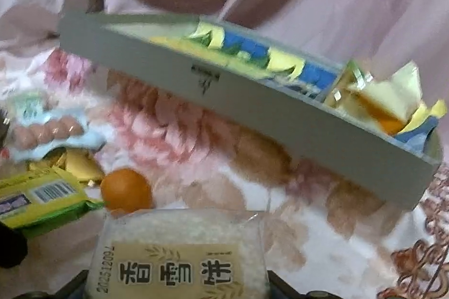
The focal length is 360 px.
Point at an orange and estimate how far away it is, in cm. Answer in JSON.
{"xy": [127, 191], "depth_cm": 22.4}
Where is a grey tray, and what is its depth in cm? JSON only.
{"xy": [268, 119], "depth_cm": 21.6}
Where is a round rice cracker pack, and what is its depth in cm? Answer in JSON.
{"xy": [177, 282], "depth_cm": 12.2}
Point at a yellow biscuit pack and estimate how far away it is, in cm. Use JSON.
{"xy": [38, 196], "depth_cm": 17.3}
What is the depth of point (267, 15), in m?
0.537
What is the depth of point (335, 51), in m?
0.492
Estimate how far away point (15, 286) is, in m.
0.170
